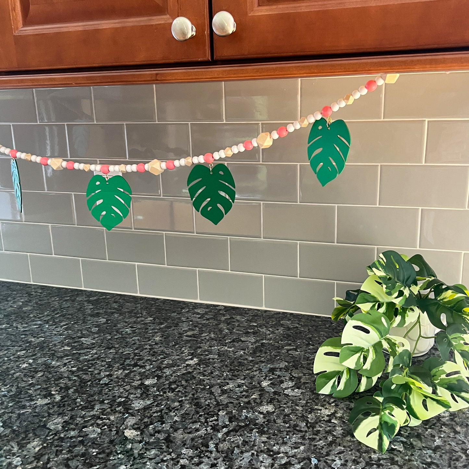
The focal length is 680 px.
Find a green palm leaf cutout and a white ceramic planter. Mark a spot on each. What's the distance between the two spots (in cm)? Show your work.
Green palm leaf cutout: pixel (328, 149), depth ≈ 114.1 cm
White ceramic planter: pixel (414, 335), depth ≈ 116.4 cm
Offset across the image ≈ 34.9 cm
Depth offset = 116.4 - 114.1 = 2.3 cm
Straight-line distance = √(offset across the image² + depth offset²) = √(34.9² + 2.3²) = 35.0 cm
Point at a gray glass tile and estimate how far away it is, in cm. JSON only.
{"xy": [377, 226], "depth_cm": 127.3}
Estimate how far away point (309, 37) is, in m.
0.936
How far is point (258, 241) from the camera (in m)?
1.362
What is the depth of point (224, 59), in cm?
97.9
